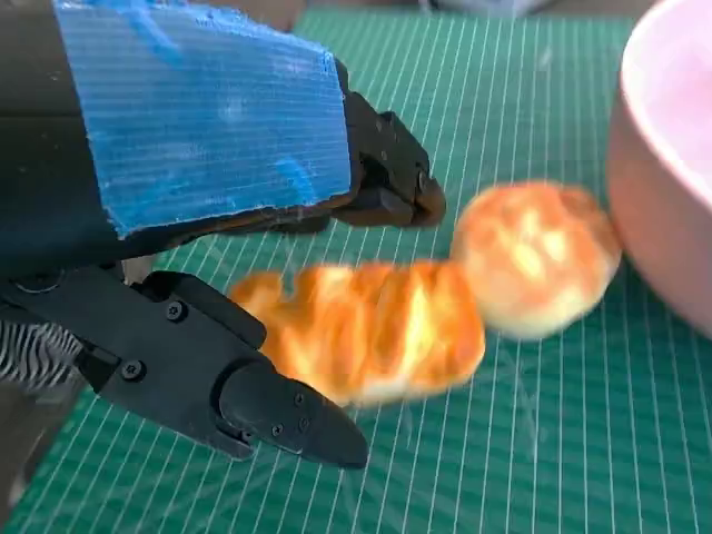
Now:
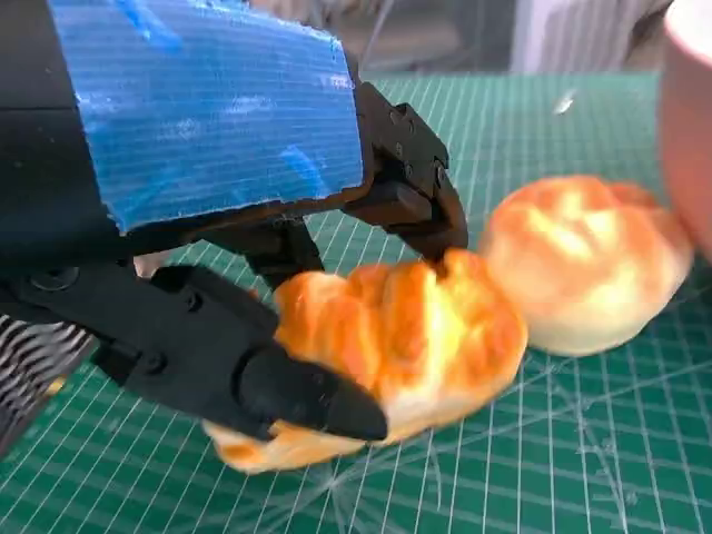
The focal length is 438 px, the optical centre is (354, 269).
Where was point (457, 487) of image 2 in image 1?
[425, 442]
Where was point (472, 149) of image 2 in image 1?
[452, 113]
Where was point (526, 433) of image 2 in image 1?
[479, 399]
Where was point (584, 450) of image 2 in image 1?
[520, 412]
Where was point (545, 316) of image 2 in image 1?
[500, 315]
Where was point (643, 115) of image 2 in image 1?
[616, 79]
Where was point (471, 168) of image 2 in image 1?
[449, 137]
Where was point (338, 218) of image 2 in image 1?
hidden
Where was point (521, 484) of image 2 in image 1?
[471, 439]
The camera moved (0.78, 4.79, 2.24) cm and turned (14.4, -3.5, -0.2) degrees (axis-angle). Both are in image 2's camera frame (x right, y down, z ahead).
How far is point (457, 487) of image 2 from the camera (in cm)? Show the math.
Match in image 1: (425, 442)
Lens distortion: small
Without the rotation = (425, 442) rotated by (-14.4, 3.5, 0.2) degrees = (465, 591)
Parallax in y = 591 - 487 = 104 px
Pixels from centre = 591 - 269 = 322 px
Depth = (focal length * move down - pixels from centre * move ahead) / parallax = (438 * 4.79 - 322 * 2.24) / 104 = (2098.02 - 721.28) / 104 = 1376.74 / 104 = 13.2 cm
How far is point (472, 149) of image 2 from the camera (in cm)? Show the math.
Match in image 1: (452, 113)
Lens distortion: small
Without the rotation = (452, 113) rotated by (-14.4, 3.5, 0.2) degrees = (475, 228)
Parallax in y = 228 - 149 = 79 px
Pixels from centre = 228 - 269 = -41 px
Depth = (focal length * move down - pixels from centre * move ahead) / parallax = (438 * 4.79 - (-41) * 2.24) / 79 = (2098.02 - (-91.84)) / 79 = 2189.86 / 79 = 27.7 cm
